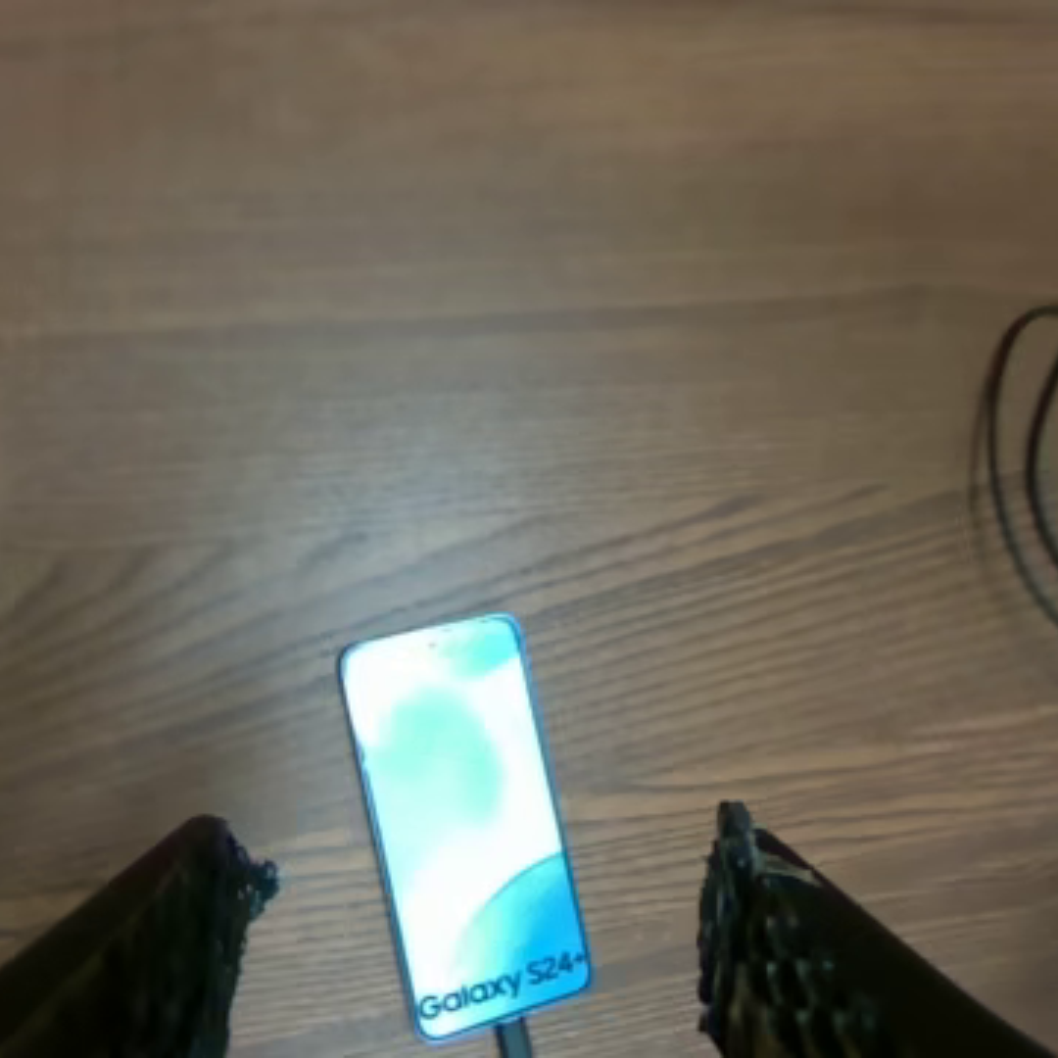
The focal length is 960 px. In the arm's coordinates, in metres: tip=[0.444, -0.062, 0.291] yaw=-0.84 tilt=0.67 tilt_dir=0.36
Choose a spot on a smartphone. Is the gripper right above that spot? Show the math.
Smartphone: at (436, 680)
Where the gripper would land: (278, 729)
Offset right in the image: about 0.062 m
Offset up in the image: about 0.020 m
Image right, in the arm's axes = (cos(yaw), sin(yaw)) = (cos(-0.84), sin(-0.84)) = (0.667, -0.745)
Image up, in the arm's axes = (-sin(yaw), cos(yaw)) = (0.745, 0.667)
Move = offset right * image right + offset up * image up = 0.062 * (0.667, -0.745) + 0.020 * (0.745, 0.667) = (0.056, -0.033) m
Goal = tip + move = (0.444, -0.062) + (0.056, -0.033) = (0.500, -0.095) m
Length of the move = sqrt(0.056^2 + (-0.033)^2) = 0.065 m
Lined up (within 0.02 m)? 0.065 >= 0.02, so no
